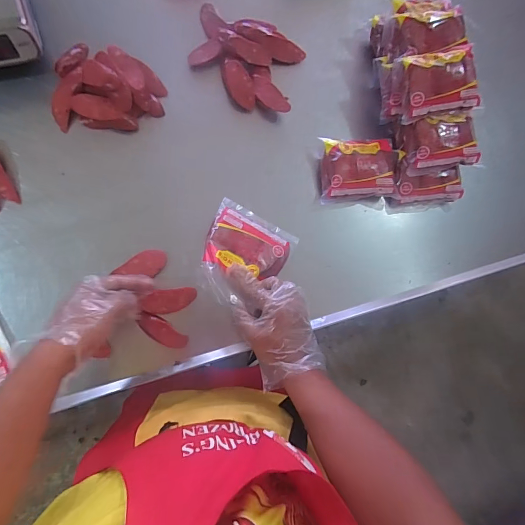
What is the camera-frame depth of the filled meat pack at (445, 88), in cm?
62.5
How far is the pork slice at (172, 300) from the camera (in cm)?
59.1
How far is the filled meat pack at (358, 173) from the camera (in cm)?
66.5
